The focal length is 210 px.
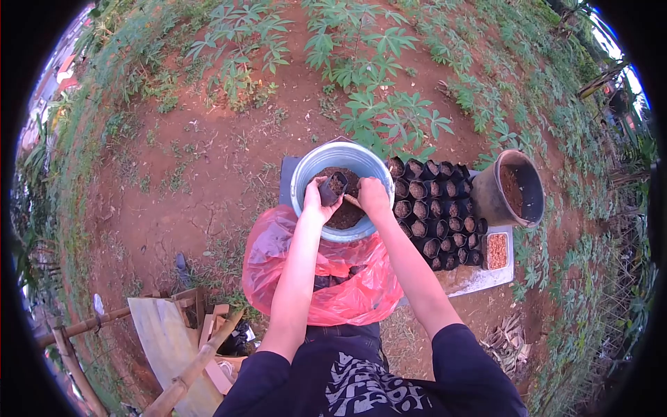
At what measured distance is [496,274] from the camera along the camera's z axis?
71.7cm

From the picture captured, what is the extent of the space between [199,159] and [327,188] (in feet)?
4.959

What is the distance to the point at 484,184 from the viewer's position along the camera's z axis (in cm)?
63.6

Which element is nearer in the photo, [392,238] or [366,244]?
[392,238]

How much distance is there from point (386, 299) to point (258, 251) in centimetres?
37.7

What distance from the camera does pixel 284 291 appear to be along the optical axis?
38.6 cm

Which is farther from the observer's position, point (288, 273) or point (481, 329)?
point (481, 329)

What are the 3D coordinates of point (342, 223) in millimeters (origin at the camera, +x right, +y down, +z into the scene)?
(11, 27, 604)

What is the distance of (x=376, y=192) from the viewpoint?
0.509 m

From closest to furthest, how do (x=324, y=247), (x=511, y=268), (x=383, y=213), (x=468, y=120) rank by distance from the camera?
(x=383, y=213) → (x=324, y=247) → (x=511, y=268) → (x=468, y=120)

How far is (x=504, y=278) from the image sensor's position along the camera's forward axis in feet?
2.347

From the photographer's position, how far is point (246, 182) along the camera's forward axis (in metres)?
1.435

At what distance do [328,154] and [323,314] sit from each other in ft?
1.376

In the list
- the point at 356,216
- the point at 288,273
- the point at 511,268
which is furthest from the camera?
the point at 511,268

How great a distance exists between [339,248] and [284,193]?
0.246 meters

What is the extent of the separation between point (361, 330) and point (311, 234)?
37.1 centimetres

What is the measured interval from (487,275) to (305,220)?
2.556ft

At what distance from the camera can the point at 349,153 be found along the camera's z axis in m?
0.567

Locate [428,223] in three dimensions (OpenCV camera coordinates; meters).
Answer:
(0.297, 0.032, 0.656)

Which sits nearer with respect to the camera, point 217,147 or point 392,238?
point 392,238

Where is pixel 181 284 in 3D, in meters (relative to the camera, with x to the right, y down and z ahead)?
(-1.178, 0.527, 1.221)

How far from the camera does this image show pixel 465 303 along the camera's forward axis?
4.900 ft

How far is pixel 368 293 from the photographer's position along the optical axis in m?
0.611
